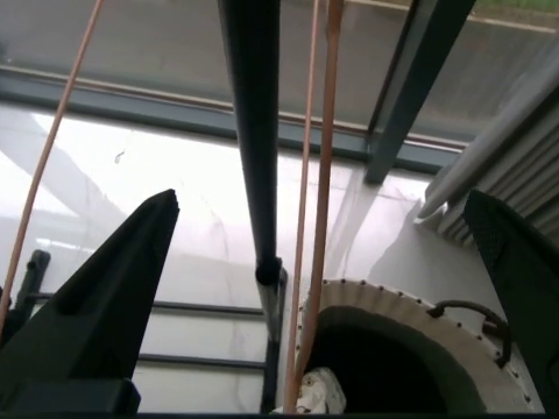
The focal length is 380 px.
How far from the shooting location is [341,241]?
1.20 meters

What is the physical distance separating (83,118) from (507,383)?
144.3cm

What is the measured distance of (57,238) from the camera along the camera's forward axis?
1186mm

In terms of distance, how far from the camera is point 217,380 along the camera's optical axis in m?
1.04

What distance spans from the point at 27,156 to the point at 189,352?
86.3cm

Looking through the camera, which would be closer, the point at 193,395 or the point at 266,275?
the point at 266,275

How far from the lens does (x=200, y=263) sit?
116.1cm

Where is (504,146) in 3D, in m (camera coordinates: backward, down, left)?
(-0.837, -0.144, -0.511)

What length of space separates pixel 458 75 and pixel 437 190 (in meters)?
0.32

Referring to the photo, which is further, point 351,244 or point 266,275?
point 351,244

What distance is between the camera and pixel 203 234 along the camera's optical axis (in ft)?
3.92

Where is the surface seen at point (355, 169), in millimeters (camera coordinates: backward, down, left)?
(-1290, -138, -263)

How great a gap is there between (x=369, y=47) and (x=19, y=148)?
1188 millimetres

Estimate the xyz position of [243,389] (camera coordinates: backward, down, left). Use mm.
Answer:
(-1031, 489, 95)

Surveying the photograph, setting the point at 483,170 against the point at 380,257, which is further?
the point at 380,257

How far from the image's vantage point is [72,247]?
117.5 centimetres

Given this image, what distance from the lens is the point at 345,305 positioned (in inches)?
32.11

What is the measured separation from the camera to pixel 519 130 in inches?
30.96

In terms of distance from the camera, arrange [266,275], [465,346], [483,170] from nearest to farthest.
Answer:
1. [266,275]
2. [465,346]
3. [483,170]

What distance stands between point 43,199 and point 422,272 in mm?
1218

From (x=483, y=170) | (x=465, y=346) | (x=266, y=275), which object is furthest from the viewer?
(x=483, y=170)

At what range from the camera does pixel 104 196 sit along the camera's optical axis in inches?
48.83

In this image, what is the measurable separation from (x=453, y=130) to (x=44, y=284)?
1.34 meters
